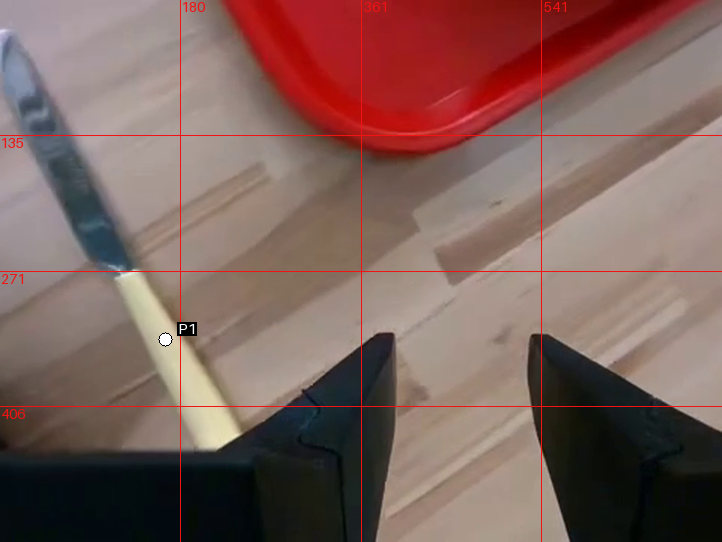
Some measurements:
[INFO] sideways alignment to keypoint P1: 12.9 centimetres left
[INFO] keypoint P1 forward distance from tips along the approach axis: 10.1 centimetres
